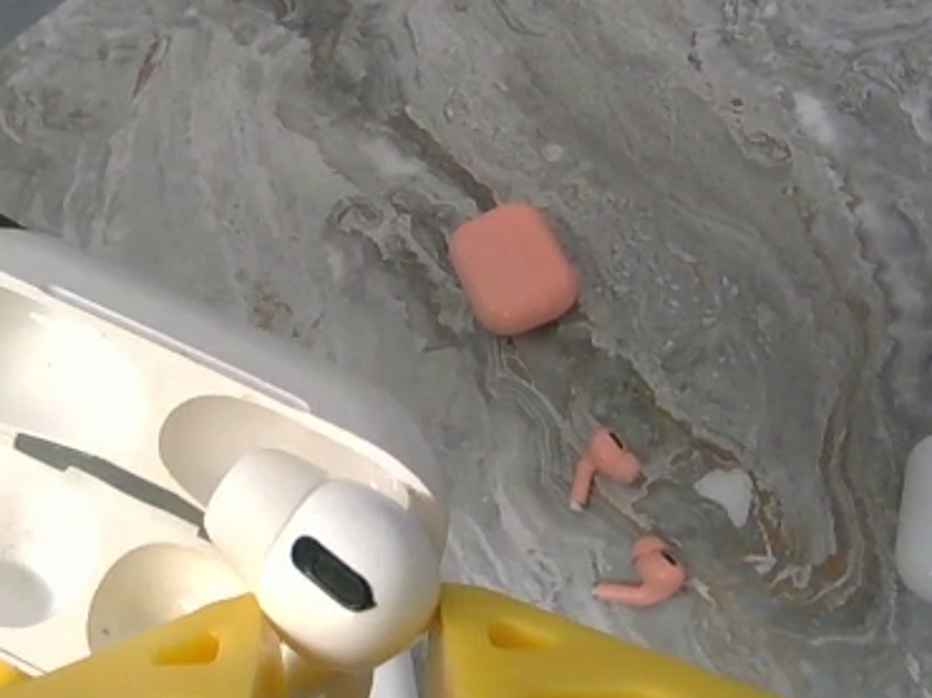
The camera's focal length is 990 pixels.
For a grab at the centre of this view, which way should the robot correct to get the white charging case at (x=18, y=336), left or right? Left.
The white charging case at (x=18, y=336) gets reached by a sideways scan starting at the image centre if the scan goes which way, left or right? Left.
